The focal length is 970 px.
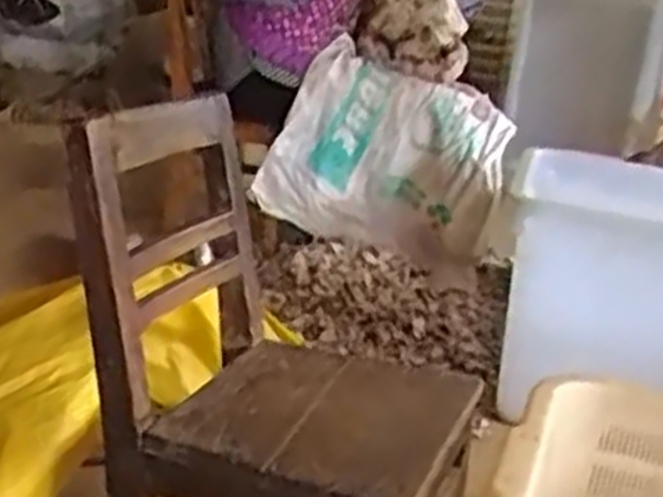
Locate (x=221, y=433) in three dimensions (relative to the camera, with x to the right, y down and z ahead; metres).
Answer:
(-0.093, 0.156, 0.811)

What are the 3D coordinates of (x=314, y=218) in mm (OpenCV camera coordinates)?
(-33, -56, 1841)

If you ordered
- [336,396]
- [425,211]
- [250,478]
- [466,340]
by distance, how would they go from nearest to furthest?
1. [250,478]
2. [336,396]
3. [466,340]
4. [425,211]

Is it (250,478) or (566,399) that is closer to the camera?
(250,478)

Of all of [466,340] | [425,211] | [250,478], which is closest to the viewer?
[250,478]

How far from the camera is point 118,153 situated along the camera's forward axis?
0.803 m

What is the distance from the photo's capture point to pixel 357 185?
1867mm

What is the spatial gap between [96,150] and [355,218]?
112.4 centimetres

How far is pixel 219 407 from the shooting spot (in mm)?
864

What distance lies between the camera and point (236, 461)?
2.549 ft

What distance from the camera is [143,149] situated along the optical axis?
84.7 centimetres

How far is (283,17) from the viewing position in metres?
1.825

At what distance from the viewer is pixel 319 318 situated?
1.652 m

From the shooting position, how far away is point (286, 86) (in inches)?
72.26

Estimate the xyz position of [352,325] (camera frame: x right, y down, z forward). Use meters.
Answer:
(0.036, 0.131, 1.641)

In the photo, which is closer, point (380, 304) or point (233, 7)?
point (380, 304)

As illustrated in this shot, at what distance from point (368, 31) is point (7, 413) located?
4.026 feet

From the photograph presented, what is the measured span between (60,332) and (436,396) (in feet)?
1.209

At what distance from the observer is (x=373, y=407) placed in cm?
92.1

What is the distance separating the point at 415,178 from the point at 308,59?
0.302 metres

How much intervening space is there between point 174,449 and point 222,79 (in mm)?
1208

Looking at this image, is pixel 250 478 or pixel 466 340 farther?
pixel 466 340

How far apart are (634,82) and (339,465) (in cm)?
217.2
